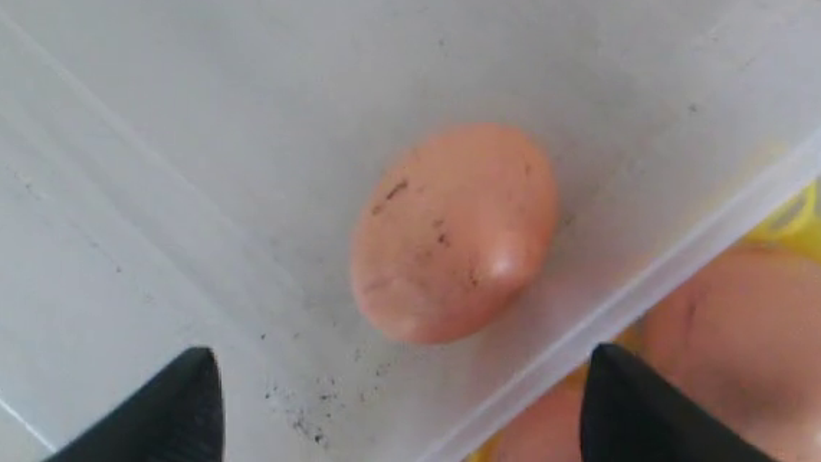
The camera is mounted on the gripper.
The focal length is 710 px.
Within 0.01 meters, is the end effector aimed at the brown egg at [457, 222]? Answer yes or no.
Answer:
No
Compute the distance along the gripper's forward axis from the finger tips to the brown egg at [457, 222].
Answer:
0.035 meters
